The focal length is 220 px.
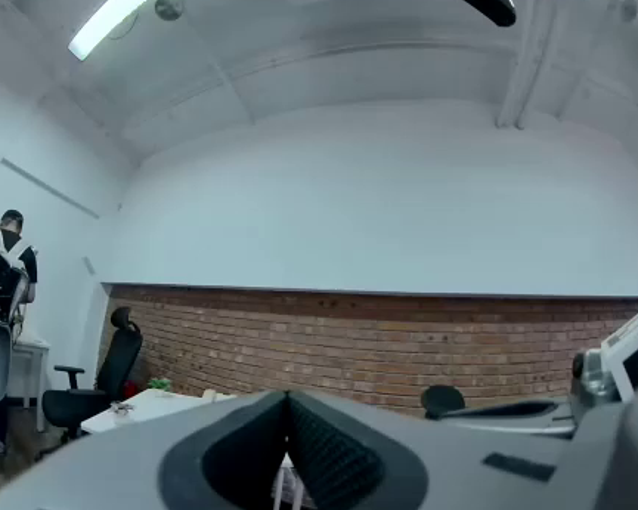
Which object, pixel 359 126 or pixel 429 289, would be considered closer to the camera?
pixel 429 289

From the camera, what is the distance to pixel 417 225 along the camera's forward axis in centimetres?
126.1

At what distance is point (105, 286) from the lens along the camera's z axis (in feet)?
5.631

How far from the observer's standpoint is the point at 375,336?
1.196 meters

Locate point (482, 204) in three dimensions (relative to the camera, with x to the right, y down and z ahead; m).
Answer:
(0.990, -0.321, 1.239)

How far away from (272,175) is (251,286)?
856 millimetres

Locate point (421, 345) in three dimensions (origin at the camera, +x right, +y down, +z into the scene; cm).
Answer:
(57.7, 47.9, 113.5)

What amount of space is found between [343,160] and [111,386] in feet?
7.347

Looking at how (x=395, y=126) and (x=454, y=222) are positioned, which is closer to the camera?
(x=454, y=222)

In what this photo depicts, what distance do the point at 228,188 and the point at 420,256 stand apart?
1455 mm

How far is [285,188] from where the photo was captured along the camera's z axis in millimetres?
1542

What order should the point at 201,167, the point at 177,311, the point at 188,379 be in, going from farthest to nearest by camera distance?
the point at 201,167, the point at 177,311, the point at 188,379

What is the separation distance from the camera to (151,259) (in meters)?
1.573

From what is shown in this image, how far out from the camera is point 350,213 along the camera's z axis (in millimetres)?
1366

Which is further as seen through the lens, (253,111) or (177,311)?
(253,111)

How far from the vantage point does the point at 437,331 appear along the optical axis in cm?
114.7

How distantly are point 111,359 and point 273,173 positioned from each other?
1864 mm

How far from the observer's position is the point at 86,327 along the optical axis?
1.445 meters

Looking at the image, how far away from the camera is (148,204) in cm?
187.8

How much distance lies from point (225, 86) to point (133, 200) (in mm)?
1565

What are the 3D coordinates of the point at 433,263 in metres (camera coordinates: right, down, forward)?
(0.615, 0.037, 1.162)

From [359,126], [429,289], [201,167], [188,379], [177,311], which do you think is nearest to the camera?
[429,289]

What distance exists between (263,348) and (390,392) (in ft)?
2.574
